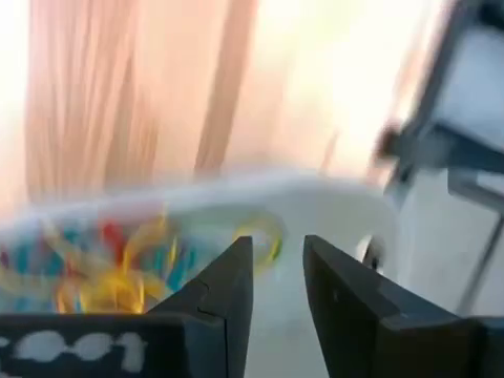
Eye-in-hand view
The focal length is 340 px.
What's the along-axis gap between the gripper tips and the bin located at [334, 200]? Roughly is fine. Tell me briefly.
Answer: 12 cm from the fingertips.
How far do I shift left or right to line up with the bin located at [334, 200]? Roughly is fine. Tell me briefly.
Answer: Best guess: 5 cm right.
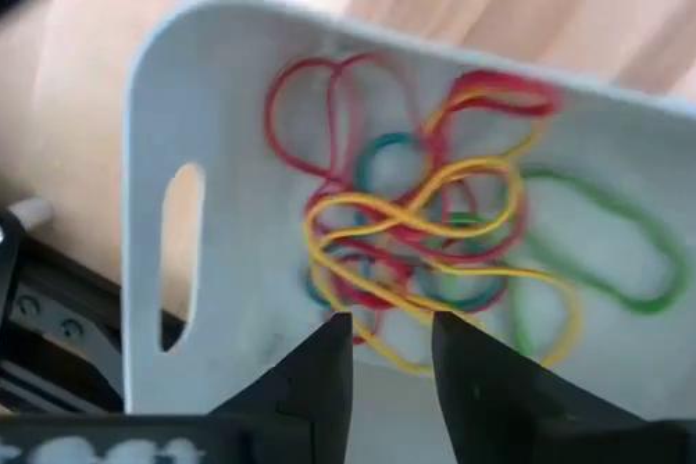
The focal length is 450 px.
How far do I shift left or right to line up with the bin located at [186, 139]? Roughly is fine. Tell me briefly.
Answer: Best guess: 5 cm left.
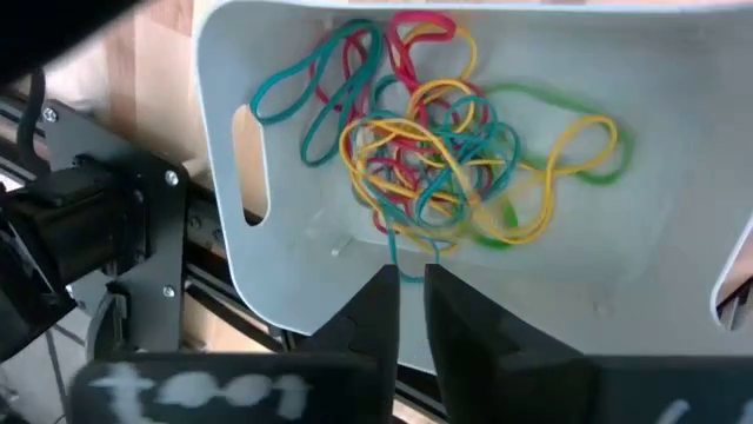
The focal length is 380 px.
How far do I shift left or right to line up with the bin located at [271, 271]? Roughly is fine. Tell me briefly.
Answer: Best guess: 7 cm left.
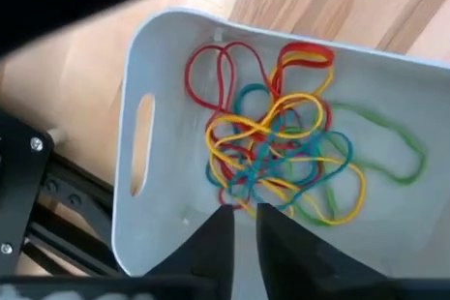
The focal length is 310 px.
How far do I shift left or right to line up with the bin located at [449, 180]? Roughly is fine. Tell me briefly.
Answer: Best guess: 13 cm right.
